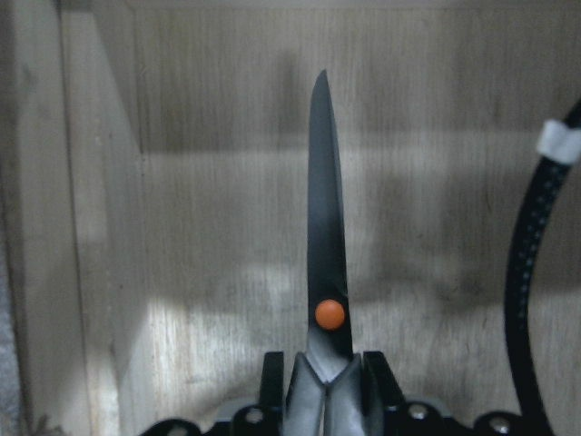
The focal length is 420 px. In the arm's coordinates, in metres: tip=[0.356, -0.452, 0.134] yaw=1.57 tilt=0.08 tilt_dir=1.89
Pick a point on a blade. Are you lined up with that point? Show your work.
Blade: at (329, 351)
Going straight down, the gripper lands at: (323, 371)
Gap right in the picture ≈ 0.000 m
Gap up in the picture ≈ 0.015 m
Picture right, in the arm's axes = (cos(yaw), sin(yaw)) = (cos(1.57), sin(1.57)) = (0.001, 1.000)
Picture up, in the arm's axes = (-sin(yaw), cos(yaw)) = (-1.000, 0.001)
Move = gap right × picture right + gap up × picture up = 0.000 × (0.001, 1.000) + 0.015 × (-1.000, 0.001) = (-0.015, 0.000) m
Goal = tip + move = (0.356, -0.452) + (-0.015, 0.000) = (0.341, -0.452) m
Distance to move = √((-0.015)² + 0.000²) = 0.015 m
Lined up (within 0.02 m)? 0.015 < 0.02, so yes
